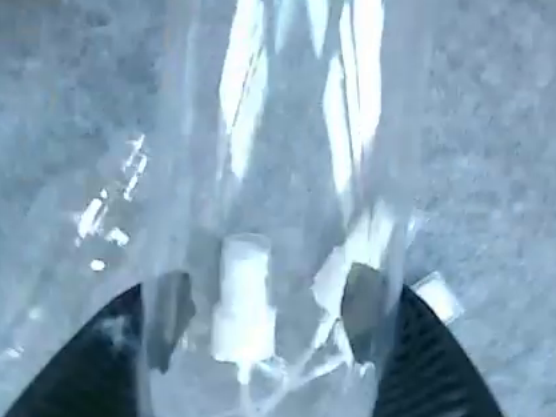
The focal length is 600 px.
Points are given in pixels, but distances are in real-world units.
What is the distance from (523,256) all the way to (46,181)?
0.170m

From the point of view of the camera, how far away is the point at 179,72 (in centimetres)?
18.2

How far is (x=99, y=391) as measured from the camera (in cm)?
9.3

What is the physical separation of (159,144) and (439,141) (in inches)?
3.66

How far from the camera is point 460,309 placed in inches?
8.92

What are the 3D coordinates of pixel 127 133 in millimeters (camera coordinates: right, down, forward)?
(-49, -24, 196)

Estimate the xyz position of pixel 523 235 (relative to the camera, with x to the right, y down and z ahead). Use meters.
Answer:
(0.088, 0.010, 0.216)

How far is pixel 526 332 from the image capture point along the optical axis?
9.12 inches

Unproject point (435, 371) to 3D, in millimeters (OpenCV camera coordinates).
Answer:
(25, 26, 98)

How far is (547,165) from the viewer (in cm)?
20.5

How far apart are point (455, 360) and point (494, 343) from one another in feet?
0.482

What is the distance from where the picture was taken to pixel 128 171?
0.201m

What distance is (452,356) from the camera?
10.0 cm

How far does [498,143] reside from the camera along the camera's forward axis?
202 mm

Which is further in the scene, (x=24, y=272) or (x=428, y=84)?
(x=24, y=272)

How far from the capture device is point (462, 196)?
0.209 meters

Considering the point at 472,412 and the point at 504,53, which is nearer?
the point at 472,412

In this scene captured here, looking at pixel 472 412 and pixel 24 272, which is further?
pixel 24 272

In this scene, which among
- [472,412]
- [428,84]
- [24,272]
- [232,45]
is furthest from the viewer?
[24,272]

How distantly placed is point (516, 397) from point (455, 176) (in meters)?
0.101

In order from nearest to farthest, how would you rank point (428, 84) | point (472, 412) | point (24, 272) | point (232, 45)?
1. point (472, 412)
2. point (232, 45)
3. point (428, 84)
4. point (24, 272)

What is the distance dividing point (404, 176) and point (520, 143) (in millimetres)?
42

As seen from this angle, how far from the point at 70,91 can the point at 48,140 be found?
18 millimetres
